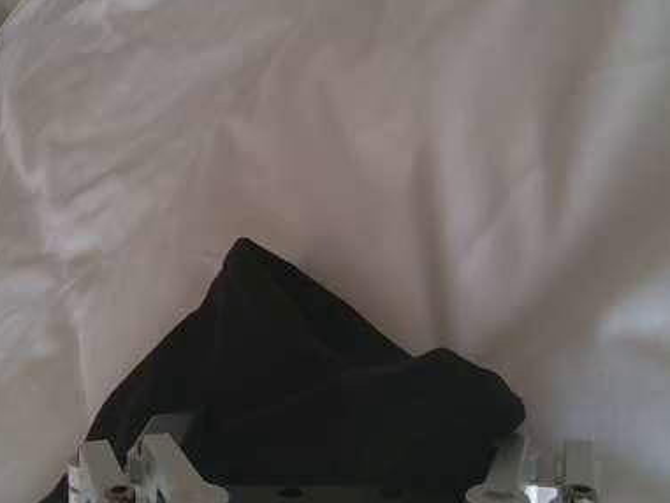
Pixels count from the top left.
<question>How far away does the surface at [275, 180] sit from the point where this was shot?</question>
<answer>317 mm</answer>
<question>How far away does the surface at [646, 364] sit from the point where this was shot?</question>
<answer>167 mm</answer>
<question>How far away does the surface at [71, 185] sit from the point where this was shot?</question>
<answer>509 mm</answer>
<question>How far away does the surface at [340, 259] sit from the point where this was shot?</question>
<answer>260 mm</answer>
